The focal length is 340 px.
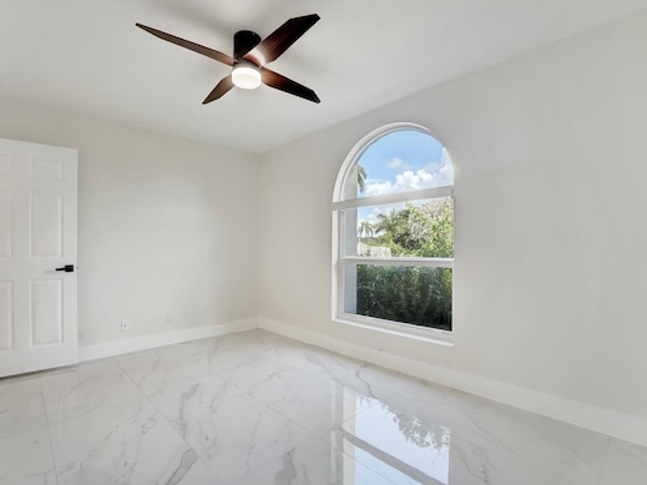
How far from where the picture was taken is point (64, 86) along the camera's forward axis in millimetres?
2728

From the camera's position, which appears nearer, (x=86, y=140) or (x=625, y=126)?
(x=625, y=126)

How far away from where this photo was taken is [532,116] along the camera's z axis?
2523mm

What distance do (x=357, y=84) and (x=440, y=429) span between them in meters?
2.62

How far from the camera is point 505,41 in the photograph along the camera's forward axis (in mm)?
2401

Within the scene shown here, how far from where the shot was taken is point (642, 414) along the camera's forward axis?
2125 millimetres

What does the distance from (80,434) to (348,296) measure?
2.63m

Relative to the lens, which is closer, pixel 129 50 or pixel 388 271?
pixel 129 50

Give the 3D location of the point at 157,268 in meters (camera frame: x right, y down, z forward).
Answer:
(-1.91, 0.30, 3.82)

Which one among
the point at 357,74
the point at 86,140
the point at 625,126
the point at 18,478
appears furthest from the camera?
the point at 86,140

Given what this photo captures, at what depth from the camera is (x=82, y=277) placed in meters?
3.30

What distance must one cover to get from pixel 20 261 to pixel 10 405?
1214 mm

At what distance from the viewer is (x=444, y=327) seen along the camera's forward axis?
3.08m

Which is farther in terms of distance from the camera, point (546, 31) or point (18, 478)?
point (546, 31)

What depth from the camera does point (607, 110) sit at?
2261 millimetres

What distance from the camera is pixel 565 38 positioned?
93.8 inches

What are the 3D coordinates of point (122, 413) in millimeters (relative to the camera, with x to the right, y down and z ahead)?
(-1370, 1162, 2243)

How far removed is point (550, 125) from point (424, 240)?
4.10 feet

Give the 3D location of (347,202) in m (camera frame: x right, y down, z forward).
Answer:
(0.24, -0.43, 3.74)

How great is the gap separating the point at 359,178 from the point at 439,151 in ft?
2.99

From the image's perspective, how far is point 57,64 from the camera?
94.6 inches

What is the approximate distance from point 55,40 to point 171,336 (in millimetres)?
2976

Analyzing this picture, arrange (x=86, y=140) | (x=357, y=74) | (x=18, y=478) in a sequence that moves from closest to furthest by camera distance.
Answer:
(x=18, y=478), (x=357, y=74), (x=86, y=140)
